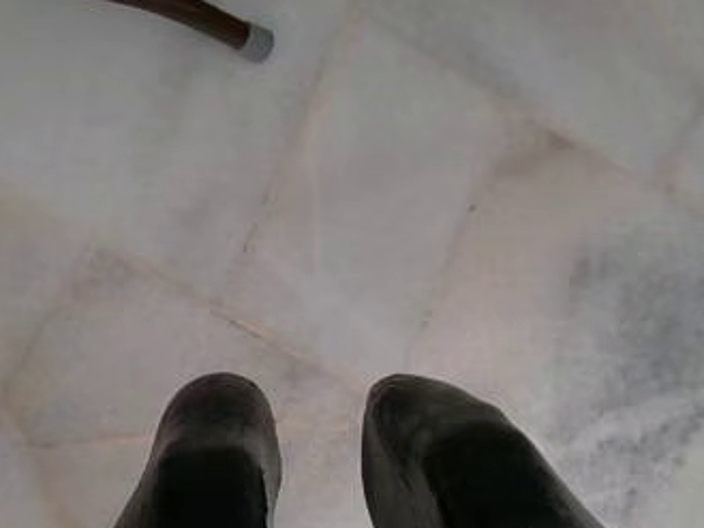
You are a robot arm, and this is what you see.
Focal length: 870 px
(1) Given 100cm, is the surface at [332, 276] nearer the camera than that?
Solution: yes
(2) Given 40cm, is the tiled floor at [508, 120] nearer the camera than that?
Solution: no
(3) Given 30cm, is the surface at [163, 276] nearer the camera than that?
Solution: no
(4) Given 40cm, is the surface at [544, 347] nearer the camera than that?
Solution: no
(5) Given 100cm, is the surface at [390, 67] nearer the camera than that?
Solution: yes
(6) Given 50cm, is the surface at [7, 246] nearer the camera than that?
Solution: no
